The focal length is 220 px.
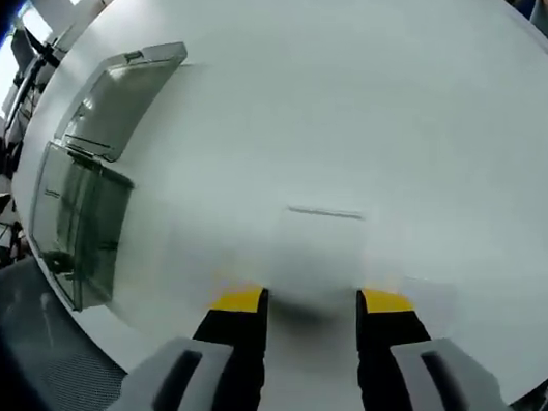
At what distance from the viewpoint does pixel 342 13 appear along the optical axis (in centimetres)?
15.7

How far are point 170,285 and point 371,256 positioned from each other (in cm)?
13.7

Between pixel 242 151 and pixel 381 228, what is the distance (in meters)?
0.10

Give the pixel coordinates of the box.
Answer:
[80, 222]

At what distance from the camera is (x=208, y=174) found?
0.14m

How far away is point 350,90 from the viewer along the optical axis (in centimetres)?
14.0

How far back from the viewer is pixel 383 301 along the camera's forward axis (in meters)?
0.08

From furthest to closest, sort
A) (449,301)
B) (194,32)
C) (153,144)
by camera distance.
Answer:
(194,32), (153,144), (449,301)

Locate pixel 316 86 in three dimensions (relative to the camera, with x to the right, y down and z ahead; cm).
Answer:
(3.0, -8.9, 14.4)

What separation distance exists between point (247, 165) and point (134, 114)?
0.11 m

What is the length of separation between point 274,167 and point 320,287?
0.263ft

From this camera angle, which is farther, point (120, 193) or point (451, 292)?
point (120, 193)

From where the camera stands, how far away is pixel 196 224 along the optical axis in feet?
0.46

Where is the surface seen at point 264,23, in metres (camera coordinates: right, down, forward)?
(-0.017, -0.186, 0.167)

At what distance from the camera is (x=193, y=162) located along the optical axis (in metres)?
0.15

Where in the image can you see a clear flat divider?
(319, 253)

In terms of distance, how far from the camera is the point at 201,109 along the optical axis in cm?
15.6

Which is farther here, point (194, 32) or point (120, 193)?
point (194, 32)

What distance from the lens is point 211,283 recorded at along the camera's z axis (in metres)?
0.13
